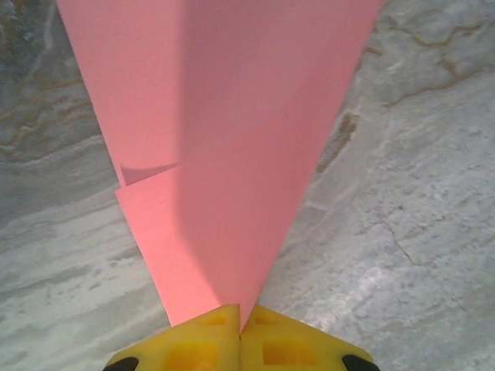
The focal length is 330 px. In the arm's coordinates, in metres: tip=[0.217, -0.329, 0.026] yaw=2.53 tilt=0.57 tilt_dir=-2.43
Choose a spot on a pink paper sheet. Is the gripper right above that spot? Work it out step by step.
Pink paper sheet: pixel (216, 95)
Going straight down, the gripper lands at: (232, 314)
Offset right in the picture ≈ -0.006 m
Offset up in the picture ≈ 0.069 m
Picture right, in the arm's axes = (cos(yaw), sin(yaw)) = (cos(2.53), sin(2.53)) = (-0.819, 0.574)
Picture up, in the arm's axes = (-sin(yaw), cos(yaw)) = (-0.574, -0.819)
Move = offset right × picture right + offset up × picture up = -0.006 × (-0.819, 0.574) + 0.069 × (-0.574, -0.819) = (-0.035, -0.060) m
Goal = tip + move = (0.217, -0.329) + (-0.035, -0.060) = (0.182, -0.389) m
Length of the move = √((-0.035)² + (-0.060)²) = 0.069 m
Lined up (within 0.02 m)? 0.069 ≥ 0.02, so no
